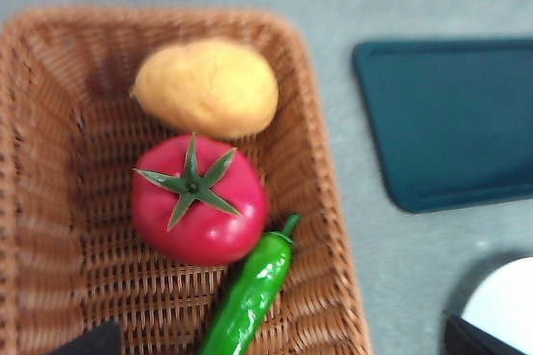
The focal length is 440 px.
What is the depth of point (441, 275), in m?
0.35
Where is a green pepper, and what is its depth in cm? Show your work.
Position in the image: (254, 289)
Edge pixels: (210, 327), (247, 347)
Size in pixels = √((247 − 210)² + (347 − 327)²) = 42 px
True size ≈ 2.6 cm
Depth = focal length × true size ÷ size in pixels = 440 × 2.6 ÷ 42 = 27.2 cm
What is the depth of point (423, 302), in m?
0.34
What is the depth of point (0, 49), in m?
0.26
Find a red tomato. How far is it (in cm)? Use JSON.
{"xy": [210, 236], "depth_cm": 24.7}
